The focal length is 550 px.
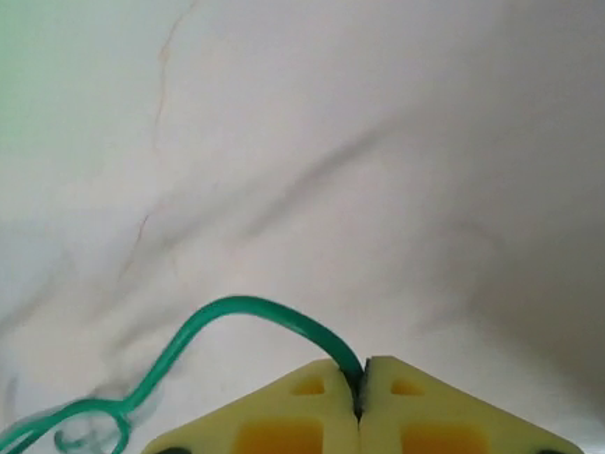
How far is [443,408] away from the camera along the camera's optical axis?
0.074 m

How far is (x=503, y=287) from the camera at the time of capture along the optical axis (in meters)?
0.097

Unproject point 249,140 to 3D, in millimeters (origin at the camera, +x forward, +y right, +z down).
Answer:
(138, -13, -22)

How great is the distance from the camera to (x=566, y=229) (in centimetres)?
8.6

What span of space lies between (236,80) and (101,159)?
0.079 metres

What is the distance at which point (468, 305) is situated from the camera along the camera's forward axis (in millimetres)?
102

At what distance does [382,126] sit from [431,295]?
3.5 centimetres

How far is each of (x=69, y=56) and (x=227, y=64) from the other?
88 millimetres

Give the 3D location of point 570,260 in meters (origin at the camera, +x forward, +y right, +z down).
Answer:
(0.087, 0.044, 0.006)

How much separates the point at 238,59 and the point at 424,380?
0.296ft

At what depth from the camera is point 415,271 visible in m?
0.110

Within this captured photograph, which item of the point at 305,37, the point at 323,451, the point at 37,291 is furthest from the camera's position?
the point at 37,291

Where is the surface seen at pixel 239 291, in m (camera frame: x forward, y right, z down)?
(0.152, -0.017, 0.017)

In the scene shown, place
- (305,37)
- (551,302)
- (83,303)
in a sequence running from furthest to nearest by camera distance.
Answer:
(83,303) > (305,37) > (551,302)

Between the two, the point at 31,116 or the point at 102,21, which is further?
the point at 31,116

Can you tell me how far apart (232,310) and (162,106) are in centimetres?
6.2

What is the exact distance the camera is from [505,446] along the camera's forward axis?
0.064m

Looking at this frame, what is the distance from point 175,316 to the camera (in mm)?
178

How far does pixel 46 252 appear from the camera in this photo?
0.241 m

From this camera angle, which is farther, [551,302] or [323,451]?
[551,302]

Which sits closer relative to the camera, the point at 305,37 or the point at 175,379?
the point at 305,37

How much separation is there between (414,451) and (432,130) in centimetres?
5.6

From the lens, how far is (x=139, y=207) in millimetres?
182
